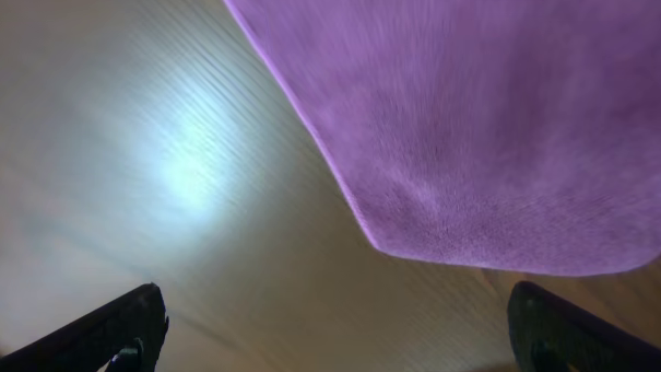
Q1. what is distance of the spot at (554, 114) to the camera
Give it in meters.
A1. I'd say 0.187 m.

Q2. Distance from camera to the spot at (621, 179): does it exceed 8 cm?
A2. yes

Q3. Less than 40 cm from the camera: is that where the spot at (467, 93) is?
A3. yes

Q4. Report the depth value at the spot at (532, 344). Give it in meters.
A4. Maybe 0.084 m.

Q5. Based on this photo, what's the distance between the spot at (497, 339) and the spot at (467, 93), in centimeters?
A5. That's roughly 17.0 cm.

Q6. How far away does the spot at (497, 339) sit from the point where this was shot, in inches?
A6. That's 9.6 in.

